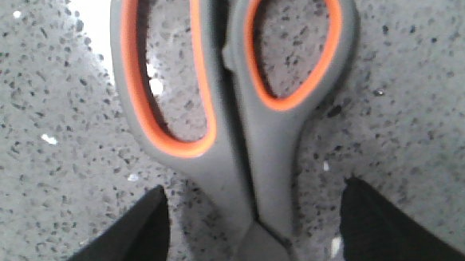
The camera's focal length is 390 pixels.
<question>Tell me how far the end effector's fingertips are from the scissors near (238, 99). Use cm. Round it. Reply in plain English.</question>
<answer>Distance from the claw tips to the scissors near (238, 99) is estimated at 4 centimeters.</answer>
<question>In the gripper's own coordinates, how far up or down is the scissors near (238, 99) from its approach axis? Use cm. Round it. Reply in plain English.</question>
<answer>In the gripper's own frame, the vertical correction needed to align with the scissors near (238, 99) is 3 centimeters up.</answer>
